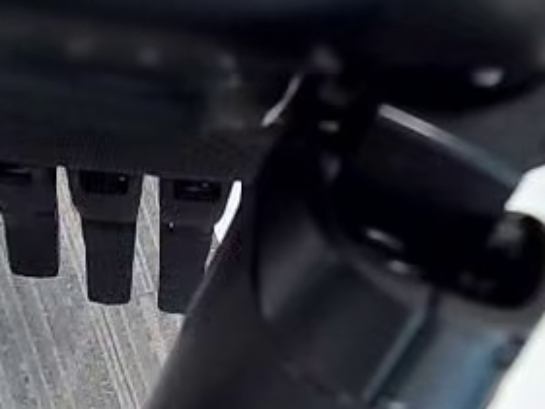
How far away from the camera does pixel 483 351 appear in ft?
0.164

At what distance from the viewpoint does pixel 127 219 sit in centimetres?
12.9

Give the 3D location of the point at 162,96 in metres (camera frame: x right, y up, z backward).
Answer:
(-0.011, 0.010, -0.058)

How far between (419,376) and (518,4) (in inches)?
1.19

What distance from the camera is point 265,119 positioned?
0.062m

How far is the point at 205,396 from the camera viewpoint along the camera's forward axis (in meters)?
0.054

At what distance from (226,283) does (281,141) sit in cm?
1.4

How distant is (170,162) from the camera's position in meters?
0.076

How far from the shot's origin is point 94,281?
169 mm

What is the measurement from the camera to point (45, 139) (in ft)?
0.239

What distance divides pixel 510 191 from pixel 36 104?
46 millimetres

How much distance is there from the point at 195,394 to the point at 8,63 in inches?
1.37

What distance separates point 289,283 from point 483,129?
0.80 inches

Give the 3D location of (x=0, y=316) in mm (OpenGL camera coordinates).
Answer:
(-270, -109, -557)

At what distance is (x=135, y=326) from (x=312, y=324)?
592 mm

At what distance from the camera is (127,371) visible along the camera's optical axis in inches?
23.34

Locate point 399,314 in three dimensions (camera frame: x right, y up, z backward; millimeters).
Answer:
(10, -9, -48)

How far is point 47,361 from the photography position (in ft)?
1.847
